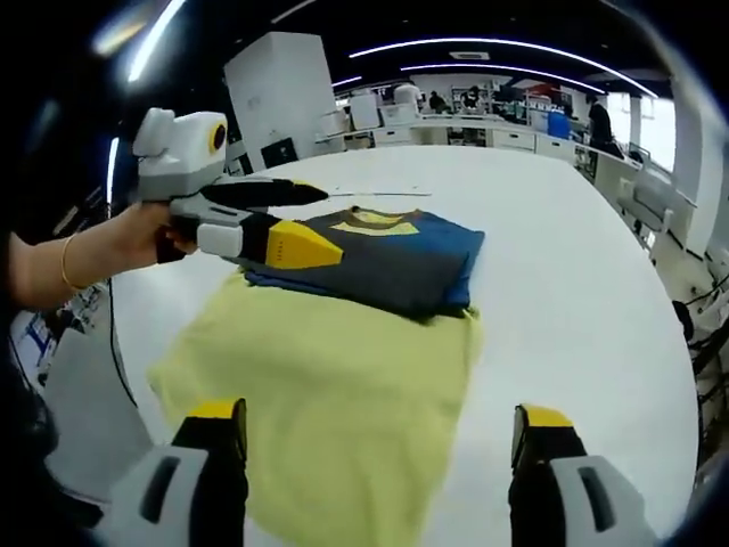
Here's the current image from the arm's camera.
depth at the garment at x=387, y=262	28 cm.
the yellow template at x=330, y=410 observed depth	17 cm.
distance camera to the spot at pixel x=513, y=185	43 cm.
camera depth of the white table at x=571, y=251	25 cm.
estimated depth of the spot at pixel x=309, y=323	24 cm.
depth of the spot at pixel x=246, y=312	27 cm.
